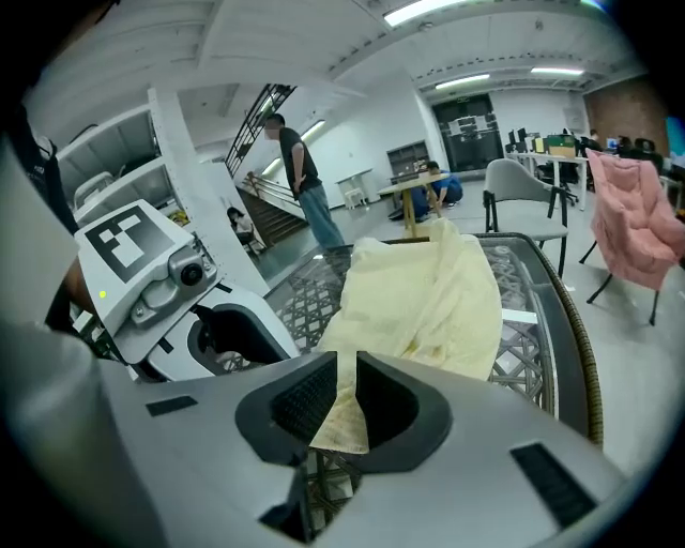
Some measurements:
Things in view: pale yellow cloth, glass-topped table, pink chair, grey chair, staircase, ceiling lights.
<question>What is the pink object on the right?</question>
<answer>A folding chair</answer>
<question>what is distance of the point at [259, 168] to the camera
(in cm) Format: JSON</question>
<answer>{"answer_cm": 374.5}</answer>
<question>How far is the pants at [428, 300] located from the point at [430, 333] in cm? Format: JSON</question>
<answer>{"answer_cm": 5.8}</answer>
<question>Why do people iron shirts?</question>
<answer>To remove wrinkles</answer>
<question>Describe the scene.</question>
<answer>A gripper holds part of a pale yellow cloth over a glass-topped table, with another gripper device at the left. Behind it is a bright indoor room with chairs, desks and a staircase. One person stands near the stairs while others are farther back.</answer>
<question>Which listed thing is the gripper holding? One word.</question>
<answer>Cloth</answer>
